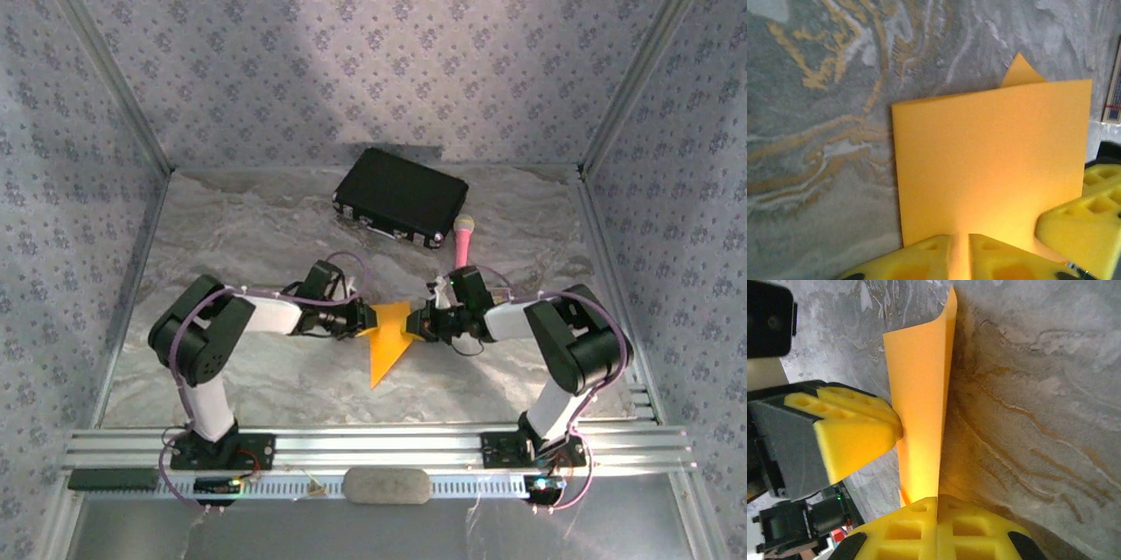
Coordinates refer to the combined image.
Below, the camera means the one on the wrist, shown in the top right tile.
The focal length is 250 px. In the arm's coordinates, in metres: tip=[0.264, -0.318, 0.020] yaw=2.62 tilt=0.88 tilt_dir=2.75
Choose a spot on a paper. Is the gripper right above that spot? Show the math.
Paper: at (990, 166)
Spot straight below the gripper: (958, 247)
Gap right in the image ≈ 0.017 m
Gap up in the image ≈ 0.027 m
Image right, in the arm's axes = (cos(yaw), sin(yaw)) = (cos(2.62), sin(2.62)) = (-0.867, 0.498)
Image up, in the arm's axes = (-sin(yaw), cos(yaw)) = (-0.498, -0.867)
Move = gap right × image right + gap up × image up = 0.017 × (-0.867, 0.498) + 0.027 × (-0.498, -0.867) = (-0.028, -0.015) m
Goal = tip + move = (0.264, -0.318) + (-0.028, -0.015) = (0.236, -0.333) m
Distance to move = √((-0.028)² + (-0.015)²) = 0.032 m
Lined up (within 0.02 m)? 0.032 ≥ 0.02, so no
